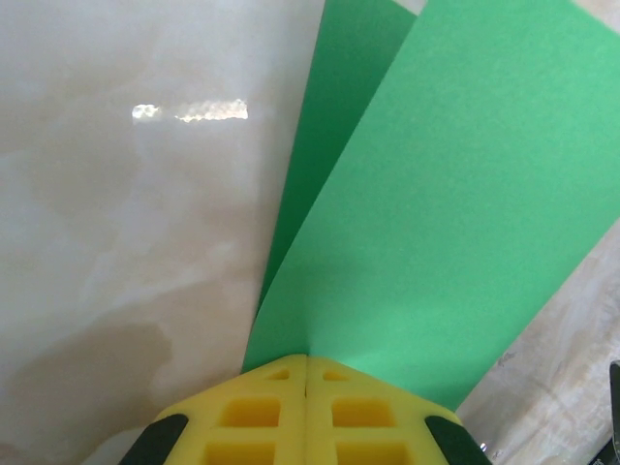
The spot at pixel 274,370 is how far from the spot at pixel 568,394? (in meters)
0.241 m
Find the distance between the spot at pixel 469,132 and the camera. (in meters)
0.075 m
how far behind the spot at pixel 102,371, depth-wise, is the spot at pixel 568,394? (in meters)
0.170 m
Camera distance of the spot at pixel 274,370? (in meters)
0.081 m
